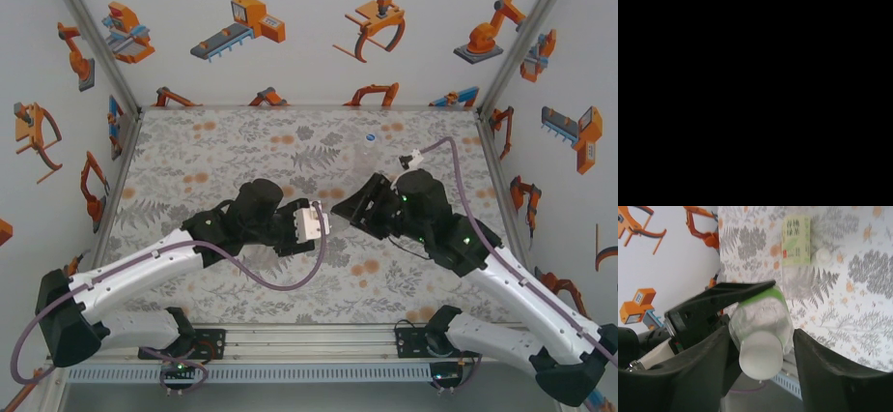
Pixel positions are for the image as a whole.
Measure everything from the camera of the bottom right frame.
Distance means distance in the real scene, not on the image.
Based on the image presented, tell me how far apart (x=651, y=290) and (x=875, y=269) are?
0.69m

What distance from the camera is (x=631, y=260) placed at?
0.66 meters

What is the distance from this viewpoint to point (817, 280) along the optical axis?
41.6 centimetres

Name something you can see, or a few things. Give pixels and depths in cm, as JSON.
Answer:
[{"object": "white cap", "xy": [761, 359], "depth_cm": 13.8}, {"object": "yellow-label bottle", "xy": [796, 240], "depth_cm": 38.7}]

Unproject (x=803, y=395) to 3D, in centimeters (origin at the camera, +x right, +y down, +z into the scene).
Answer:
(2.8, 5.0, 11.2)

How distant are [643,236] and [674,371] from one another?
29.47 inches

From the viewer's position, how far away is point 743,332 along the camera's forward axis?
178 mm

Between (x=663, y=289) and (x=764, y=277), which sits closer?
(x=764, y=277)

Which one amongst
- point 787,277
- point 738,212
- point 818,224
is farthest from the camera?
point 738,212

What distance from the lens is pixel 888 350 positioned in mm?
319

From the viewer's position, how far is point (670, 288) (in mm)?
746

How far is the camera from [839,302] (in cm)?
38.0

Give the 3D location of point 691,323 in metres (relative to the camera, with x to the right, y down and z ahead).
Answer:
(-0.060, 0.014, 0.186)

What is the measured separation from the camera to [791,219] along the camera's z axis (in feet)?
1.26

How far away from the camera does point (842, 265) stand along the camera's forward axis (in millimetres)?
365

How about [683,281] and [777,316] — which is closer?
[777,316]

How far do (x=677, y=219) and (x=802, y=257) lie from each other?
0.56m

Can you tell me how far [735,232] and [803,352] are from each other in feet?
2.04
